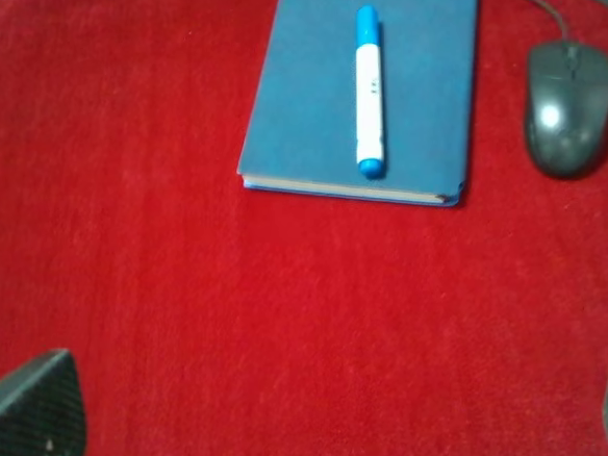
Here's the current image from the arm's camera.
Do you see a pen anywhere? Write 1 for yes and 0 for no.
1
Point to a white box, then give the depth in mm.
white box not found
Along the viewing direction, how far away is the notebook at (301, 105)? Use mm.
approximately 462 mm
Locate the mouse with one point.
(570, 105)
